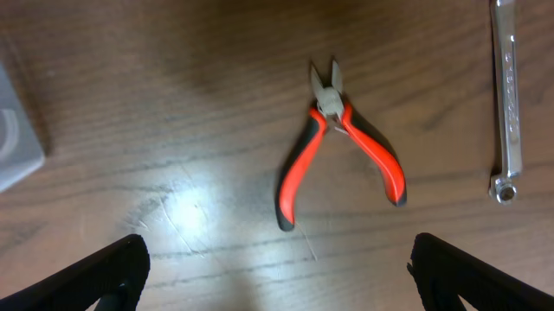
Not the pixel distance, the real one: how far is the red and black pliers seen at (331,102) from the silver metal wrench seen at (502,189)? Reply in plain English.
The silver metal wrench seen at (502,189) lies at a distance from the red and black pliers seen at (331,102) of about 14.4 centimeters.
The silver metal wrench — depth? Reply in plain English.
Along the camera's viewing axis, the silver metal wrench is 19.7 centimeters out.
